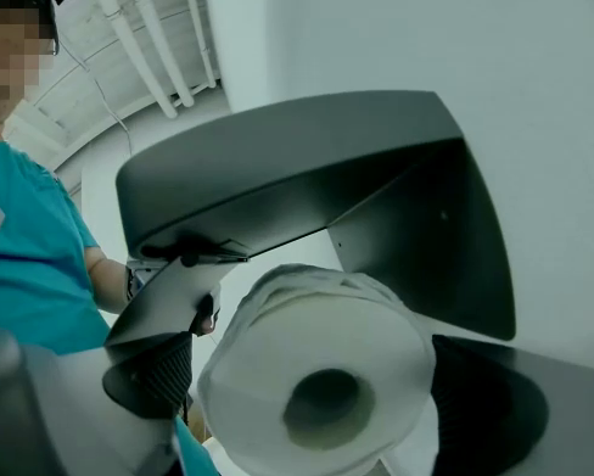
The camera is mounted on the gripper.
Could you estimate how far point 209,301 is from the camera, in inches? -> Estimated at 7.8 in.
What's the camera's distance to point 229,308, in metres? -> Its depth is about 1.074 m.
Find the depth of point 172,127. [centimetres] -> Approximately 127.5 cm.
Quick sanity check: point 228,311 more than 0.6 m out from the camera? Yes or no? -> yes
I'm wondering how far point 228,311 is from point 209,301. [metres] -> My estimate is 1.011 m.
